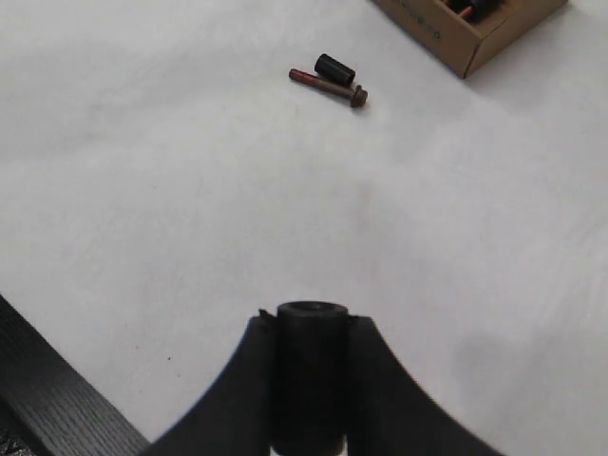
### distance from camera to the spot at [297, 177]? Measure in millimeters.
The spot at [297, 177] sits about 392 mm away.

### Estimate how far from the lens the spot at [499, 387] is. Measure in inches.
Somewhere near 12.9 in.

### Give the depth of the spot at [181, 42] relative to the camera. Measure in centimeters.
It's roughly 44.8 cm from the lens.

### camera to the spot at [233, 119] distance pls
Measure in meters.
Estimated at 0.415 m.

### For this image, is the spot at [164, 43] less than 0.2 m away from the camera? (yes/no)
No

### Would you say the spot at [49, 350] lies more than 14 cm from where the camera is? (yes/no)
Yes

